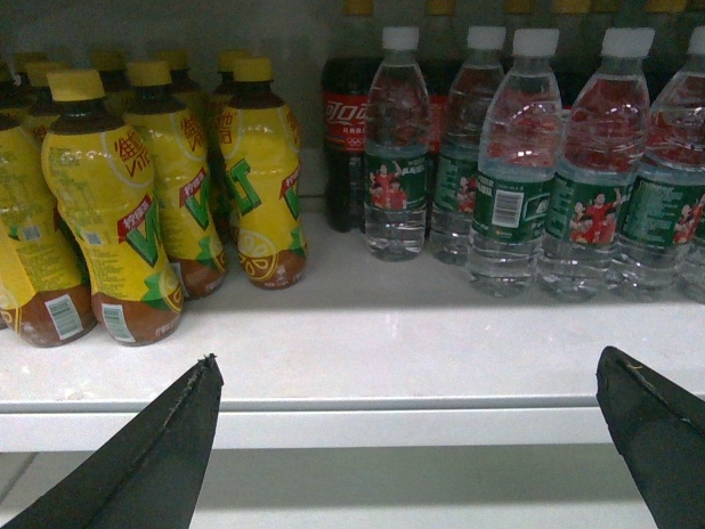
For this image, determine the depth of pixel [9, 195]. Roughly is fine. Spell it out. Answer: twelve inches
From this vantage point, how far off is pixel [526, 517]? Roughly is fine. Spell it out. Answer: nineteen inches
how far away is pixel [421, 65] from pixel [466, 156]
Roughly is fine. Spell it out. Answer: four inches
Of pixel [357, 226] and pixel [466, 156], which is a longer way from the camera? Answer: pixel [357, 226]
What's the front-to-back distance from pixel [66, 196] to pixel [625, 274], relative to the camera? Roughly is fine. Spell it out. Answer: four inches
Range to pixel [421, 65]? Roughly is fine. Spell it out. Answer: eighteen inches
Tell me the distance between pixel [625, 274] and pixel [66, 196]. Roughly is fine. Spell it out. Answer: eighteen inches
